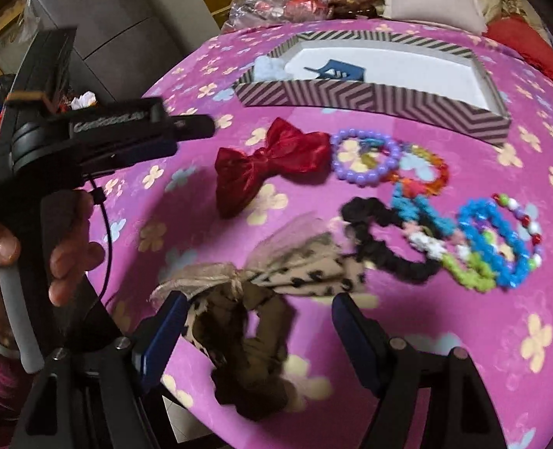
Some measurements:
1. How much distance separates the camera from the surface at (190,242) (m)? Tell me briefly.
Maybe 0.198 metres.
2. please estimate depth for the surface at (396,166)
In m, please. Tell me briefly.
0.173 metres or so.
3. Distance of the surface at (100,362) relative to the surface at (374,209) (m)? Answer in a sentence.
My estimate is 0.160 metres.
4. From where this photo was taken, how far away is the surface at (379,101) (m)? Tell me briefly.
Somewhere near 0.198 metres.
